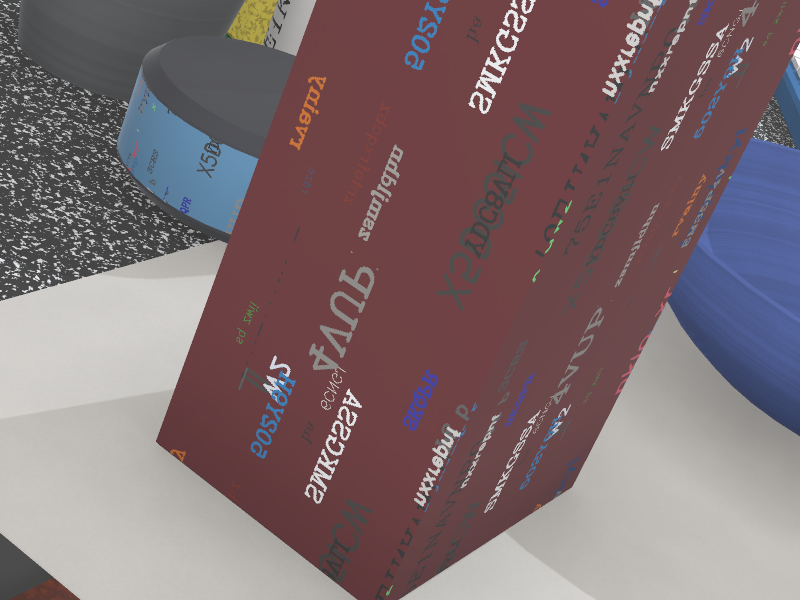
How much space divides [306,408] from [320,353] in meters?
0.013

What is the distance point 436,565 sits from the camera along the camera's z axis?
354 millimetres

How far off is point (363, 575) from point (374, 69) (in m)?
0.107

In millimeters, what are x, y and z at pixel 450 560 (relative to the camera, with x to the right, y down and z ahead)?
(11, 59, 361)

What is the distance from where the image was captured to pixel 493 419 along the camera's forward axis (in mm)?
330

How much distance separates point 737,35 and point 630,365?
102 millimetres

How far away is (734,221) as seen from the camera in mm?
571

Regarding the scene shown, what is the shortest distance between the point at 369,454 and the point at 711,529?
0.132 m

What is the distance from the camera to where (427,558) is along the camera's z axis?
346 mm

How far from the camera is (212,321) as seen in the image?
347 millimetres

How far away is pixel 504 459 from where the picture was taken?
1.154ft

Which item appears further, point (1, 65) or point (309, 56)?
point (1, 65)

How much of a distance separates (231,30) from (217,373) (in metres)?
0.279

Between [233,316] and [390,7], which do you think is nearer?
[390,7]

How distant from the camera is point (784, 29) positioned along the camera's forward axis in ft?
1.131

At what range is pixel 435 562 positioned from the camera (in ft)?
1.156

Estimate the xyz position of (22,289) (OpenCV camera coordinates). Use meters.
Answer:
(-0.095, -0.003, 0.404)

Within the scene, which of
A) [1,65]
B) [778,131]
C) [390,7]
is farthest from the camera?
[778,131]

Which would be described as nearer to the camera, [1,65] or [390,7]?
[390,7]

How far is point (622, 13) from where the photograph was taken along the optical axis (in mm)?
282

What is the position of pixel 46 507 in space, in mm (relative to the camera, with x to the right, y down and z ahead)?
(-73, 43, 330)

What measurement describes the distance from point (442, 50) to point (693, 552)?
0.169 meters

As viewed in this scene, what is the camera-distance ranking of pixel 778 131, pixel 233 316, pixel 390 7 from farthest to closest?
pixel 778 131 → pixel 233 316 → pixel 390 7
